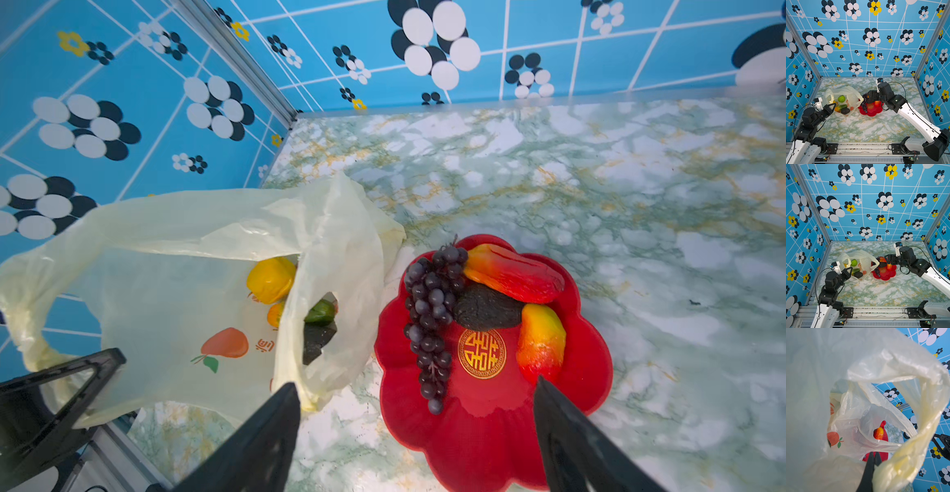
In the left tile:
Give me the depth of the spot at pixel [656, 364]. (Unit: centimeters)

I'd say 28.5 cm.

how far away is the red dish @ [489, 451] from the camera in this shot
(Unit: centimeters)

The camera is 28.1 cm from the red dish @ [489, 451].

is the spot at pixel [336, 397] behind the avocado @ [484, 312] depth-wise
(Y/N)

Y

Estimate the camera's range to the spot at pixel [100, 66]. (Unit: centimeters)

46.5 cm.

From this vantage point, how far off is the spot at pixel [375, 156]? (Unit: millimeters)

563 mm or so.

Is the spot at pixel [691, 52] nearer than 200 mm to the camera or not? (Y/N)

N

